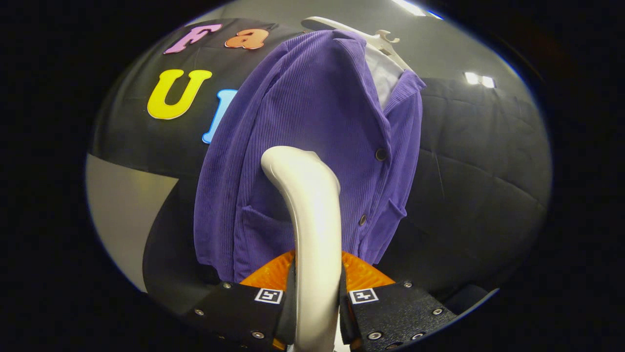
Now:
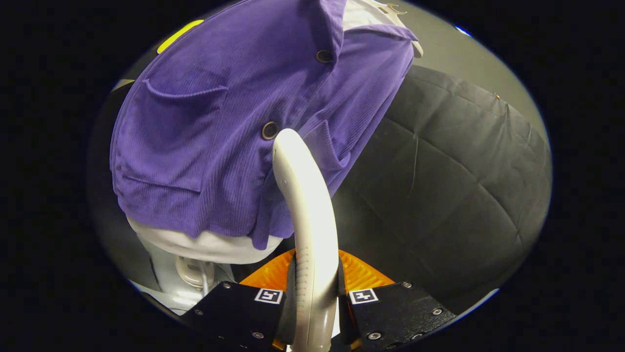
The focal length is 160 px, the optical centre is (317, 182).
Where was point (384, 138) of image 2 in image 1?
hidden
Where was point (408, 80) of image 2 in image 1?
hidden
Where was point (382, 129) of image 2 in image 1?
hidden
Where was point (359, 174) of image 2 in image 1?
hidden
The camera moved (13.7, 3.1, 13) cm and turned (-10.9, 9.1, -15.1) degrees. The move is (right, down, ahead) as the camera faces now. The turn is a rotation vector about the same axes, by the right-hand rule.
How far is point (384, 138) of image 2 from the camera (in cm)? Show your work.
Same point in image 1: hidden, so can't triangulate
Depth ≈ 60.6 cm
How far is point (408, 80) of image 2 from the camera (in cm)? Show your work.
Same point in image 1: hidden, so can't triangulate
Depth ≈ 56.2 cm
